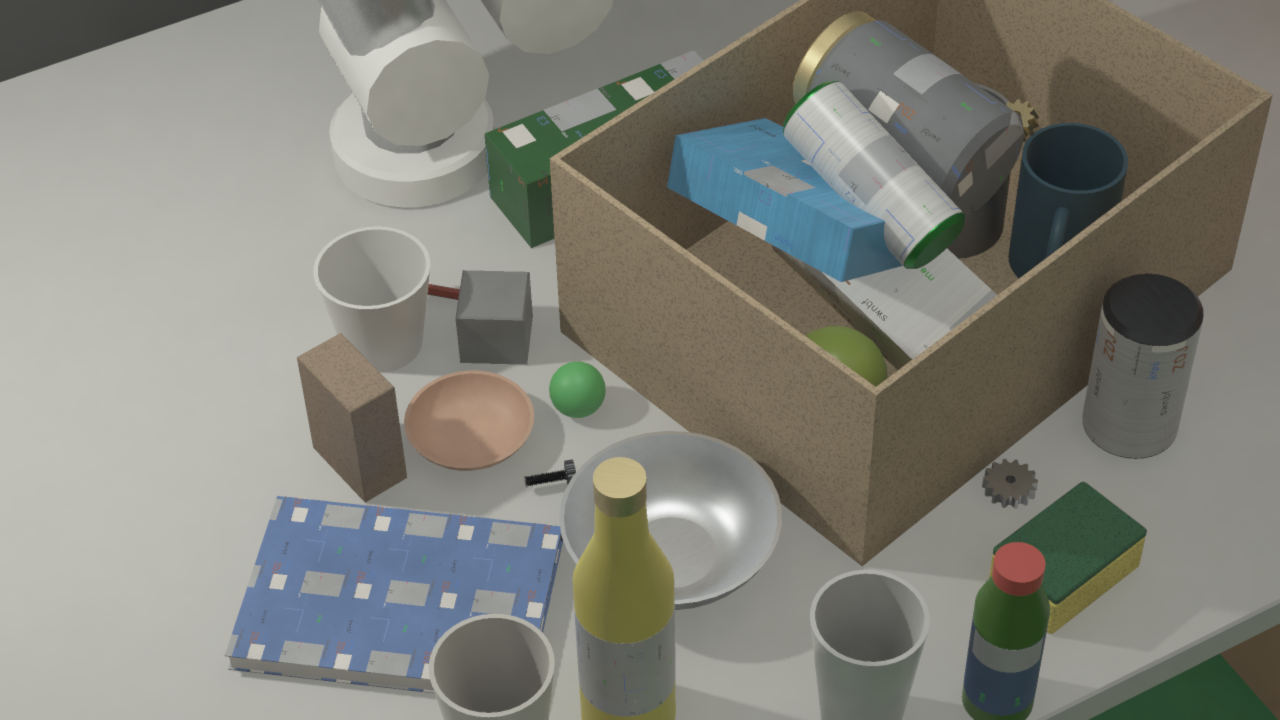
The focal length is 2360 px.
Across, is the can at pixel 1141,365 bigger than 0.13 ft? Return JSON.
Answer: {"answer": true}
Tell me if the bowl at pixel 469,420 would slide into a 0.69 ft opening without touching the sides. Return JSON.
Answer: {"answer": true}
